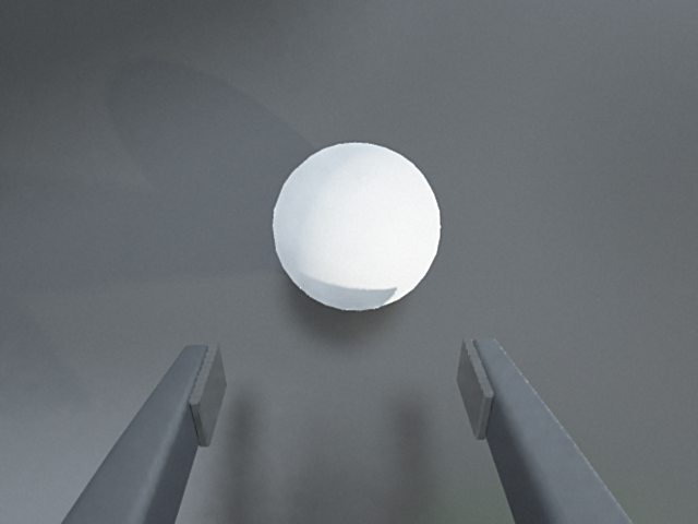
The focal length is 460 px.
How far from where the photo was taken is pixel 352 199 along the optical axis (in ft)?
0.428

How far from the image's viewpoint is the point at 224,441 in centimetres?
15.3

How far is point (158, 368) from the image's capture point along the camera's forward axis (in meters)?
0.161

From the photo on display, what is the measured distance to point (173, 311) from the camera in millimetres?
170

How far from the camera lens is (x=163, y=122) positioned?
8.05 inches

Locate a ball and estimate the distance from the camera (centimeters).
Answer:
(356, 226), 13.0 centimeters

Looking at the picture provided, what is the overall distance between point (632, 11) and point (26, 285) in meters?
0.335

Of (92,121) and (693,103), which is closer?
(92,121)

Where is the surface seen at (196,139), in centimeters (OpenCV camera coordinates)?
(-6.7, -5.4, 20.2)

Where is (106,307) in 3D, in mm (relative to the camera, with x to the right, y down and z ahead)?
(-89, 17, 168)

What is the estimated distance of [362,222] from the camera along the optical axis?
0.130 m

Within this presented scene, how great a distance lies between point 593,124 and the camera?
226 millimetres

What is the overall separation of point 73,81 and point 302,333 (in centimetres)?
15.9

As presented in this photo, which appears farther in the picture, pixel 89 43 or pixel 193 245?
pixel 89 43

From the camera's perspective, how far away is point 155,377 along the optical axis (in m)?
0.160

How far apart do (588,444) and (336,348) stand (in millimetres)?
96

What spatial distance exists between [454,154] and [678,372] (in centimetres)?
12.6

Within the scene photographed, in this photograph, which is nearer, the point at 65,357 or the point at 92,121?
the point at 65,357
